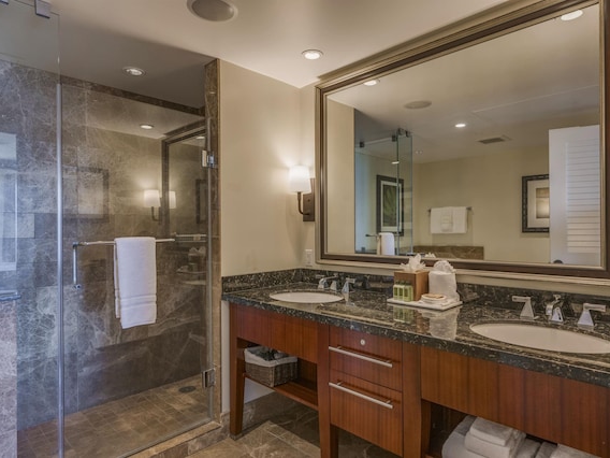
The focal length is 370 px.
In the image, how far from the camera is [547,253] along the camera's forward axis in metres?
1.63

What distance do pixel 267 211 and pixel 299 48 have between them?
3.39ft

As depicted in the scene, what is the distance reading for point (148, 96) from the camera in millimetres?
2945

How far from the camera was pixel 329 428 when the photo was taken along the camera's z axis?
5.75 feet

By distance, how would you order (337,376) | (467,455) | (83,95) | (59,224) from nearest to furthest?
(467,455) → (337,376) → (59,224) → (83,95)

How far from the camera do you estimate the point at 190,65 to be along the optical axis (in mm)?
2413

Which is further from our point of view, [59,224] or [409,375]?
[59,224]

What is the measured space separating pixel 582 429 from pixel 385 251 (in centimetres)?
138

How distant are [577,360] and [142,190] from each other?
2737mm

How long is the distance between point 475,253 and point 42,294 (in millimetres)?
2477

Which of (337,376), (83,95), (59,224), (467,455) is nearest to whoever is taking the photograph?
(467,455)

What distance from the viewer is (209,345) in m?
2.38

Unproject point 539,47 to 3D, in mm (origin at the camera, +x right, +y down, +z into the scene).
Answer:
(1062, -818, 1643)

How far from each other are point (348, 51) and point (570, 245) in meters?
1.55

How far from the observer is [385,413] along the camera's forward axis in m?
1.50

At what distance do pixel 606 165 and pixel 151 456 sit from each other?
2575 millimetres

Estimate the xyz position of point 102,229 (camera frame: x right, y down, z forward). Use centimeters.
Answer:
(-140, 0, 264)

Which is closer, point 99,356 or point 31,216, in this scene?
point 31,216

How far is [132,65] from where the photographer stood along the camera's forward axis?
2415 millimetres

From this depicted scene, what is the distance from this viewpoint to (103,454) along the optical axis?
6.88 ft

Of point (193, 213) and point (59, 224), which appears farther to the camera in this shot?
point (193, 213)

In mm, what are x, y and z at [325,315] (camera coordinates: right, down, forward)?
(99, 400, 1724)

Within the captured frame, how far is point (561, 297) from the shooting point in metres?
1.56
